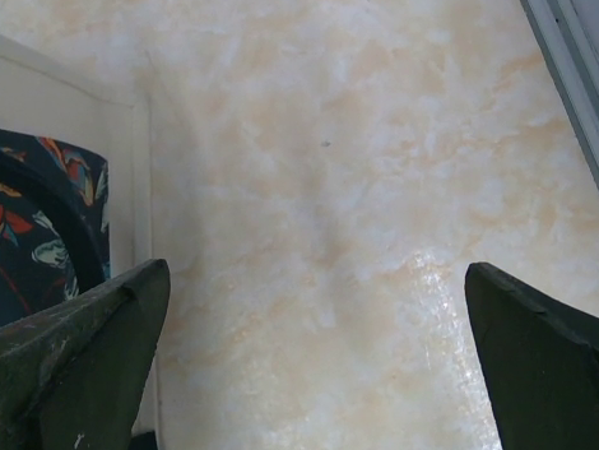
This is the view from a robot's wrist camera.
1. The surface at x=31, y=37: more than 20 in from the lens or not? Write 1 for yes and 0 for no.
0
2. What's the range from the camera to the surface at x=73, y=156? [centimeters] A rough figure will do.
29 cm from the camera.
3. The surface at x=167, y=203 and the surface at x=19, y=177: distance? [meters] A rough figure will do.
The distance is about 0.15 m.
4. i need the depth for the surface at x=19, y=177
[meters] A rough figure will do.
The camera is 0.21 m from the surface at x=19, y=177.
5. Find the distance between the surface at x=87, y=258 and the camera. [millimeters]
I'd say 240 mm.
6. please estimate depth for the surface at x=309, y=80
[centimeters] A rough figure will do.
Maybe 35 cm.
